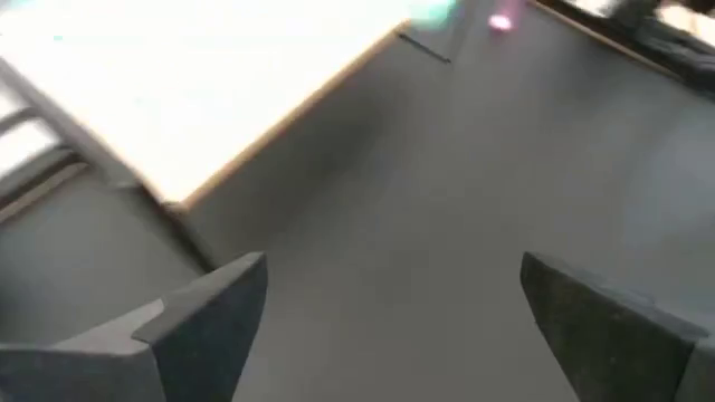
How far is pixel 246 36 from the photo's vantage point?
26.7cm

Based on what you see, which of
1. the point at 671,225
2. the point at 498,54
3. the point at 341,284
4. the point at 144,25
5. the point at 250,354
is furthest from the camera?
the point at 498,54

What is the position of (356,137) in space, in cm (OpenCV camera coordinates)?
(-0.4, -7.6, 41.5)

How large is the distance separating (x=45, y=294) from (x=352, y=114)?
1.123ft

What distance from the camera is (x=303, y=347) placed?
0.308 m

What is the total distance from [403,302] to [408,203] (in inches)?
4.06

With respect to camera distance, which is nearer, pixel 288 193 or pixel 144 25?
pixel 144 25

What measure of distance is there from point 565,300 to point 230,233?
31.3 cm

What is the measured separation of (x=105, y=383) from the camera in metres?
0.047

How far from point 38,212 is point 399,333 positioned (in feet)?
1.170

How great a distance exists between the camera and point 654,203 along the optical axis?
0.413 meters

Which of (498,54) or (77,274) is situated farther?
(498,54)

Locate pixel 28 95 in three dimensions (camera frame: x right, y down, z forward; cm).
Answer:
(-17.1, -5.6, 18.4)

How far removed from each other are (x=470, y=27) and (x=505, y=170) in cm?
24.8

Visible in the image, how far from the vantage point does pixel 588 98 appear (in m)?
0.483

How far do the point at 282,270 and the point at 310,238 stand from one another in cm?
4.1

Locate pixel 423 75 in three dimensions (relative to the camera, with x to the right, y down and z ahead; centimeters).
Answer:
(8.3, -16.9, 47.2)

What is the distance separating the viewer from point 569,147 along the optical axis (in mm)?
439

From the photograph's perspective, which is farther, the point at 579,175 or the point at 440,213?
the point at 579,175

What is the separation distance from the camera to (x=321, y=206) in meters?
0.371

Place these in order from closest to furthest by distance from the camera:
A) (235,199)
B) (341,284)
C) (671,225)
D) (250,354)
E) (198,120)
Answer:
(198,120)
(250,354)
(341,284)
(235,199)
(671,225)

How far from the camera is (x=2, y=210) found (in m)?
0.333

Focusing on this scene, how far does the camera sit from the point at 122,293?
0.313 meters
